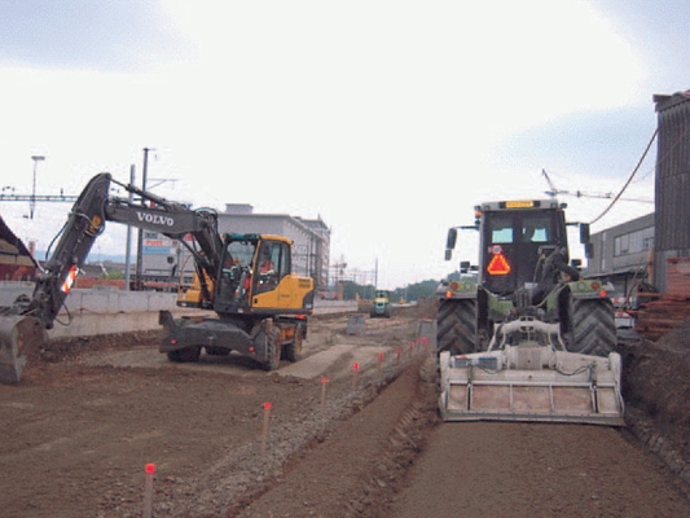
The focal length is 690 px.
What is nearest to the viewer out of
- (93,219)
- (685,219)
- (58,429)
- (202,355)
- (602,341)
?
(58,429)

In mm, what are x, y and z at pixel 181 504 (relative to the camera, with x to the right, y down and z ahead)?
(-1302, 1958, 5467)

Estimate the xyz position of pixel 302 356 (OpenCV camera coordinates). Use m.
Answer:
(-1.15, 2.63, 18.48)

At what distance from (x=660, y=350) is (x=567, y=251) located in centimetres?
236

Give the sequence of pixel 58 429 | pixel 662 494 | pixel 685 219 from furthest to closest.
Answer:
pixel 685 219, pixel 58 429, pixel 662 494

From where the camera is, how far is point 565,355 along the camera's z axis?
902 centimetres

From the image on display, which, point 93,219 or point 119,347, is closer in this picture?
point 93,219

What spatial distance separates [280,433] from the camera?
8452 mm

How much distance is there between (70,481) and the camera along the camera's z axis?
20.0 ft

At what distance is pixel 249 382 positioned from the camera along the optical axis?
1298 centimetres

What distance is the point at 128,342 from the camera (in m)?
19.9

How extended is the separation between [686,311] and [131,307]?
650 inches

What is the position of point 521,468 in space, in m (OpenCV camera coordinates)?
(1.73, 2.06, 6.82)

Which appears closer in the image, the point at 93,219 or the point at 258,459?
the point at 258,459

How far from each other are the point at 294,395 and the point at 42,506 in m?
6.68

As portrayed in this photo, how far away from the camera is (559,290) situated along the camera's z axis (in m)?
10.8

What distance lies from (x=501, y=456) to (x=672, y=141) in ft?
71.5

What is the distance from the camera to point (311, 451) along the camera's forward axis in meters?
7.41

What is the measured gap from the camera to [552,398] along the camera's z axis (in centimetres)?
868

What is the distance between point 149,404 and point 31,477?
13.2 feet

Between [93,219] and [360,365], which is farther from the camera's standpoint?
[360,365]

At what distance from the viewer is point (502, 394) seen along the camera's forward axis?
29.1 feet

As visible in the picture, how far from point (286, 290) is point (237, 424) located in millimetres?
6110
